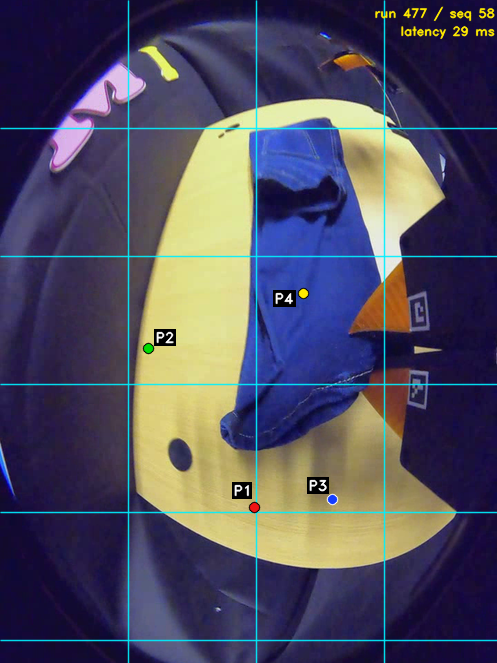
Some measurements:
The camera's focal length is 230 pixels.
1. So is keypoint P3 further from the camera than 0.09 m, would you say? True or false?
true
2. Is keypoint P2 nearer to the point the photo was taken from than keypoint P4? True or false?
false
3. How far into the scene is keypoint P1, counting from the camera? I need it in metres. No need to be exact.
0.23 m
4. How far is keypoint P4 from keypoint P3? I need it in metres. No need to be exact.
0.25 m
